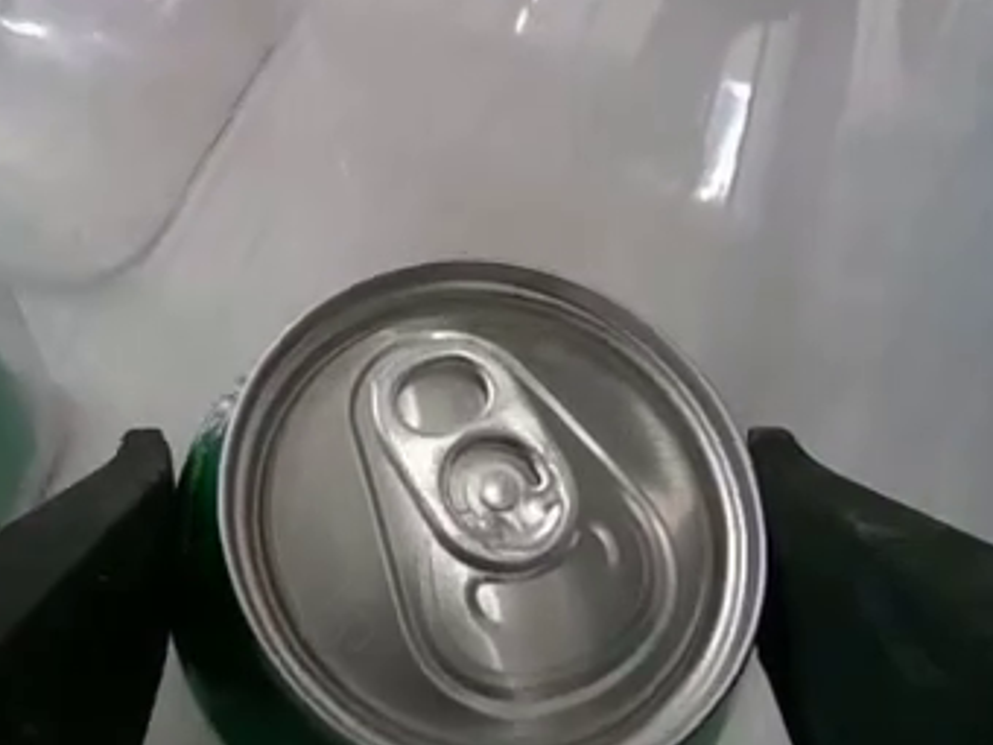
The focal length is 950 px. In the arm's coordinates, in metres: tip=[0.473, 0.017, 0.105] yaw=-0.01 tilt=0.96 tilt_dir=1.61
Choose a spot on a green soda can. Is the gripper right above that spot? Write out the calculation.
Green soda can: pixel (480, 503)
Spot straight below the gripper: (467, 485)
Error right in the picture ≈ 0.001 m
Error up in the picture ≈ -0.008 m
Picture right, in the arm's axes = (cos(yaw), sin(yaw)) = (cos(-0.01), sin(-0.01)) = (1.000, -0.010)
Picture up, in the arm's axes = (-sin(yaw), cos(yaw)) = (0.010, 1.000)
Move = error right × picture right + error up × picture up = 0.001 × (1.000, -0.010) + (-0.008) × (0.010, 1.000) = (0.001, -0.008) m
Goal = tip + move = (0.473, 0.017) + (0.001, -0.008) = (0.474, 0.009) m
Length of the move = √(0.001² + (-0.008)²) = 0.008 m
Lined up (within 0.02 m)? 0.008 < 0.02, so yes
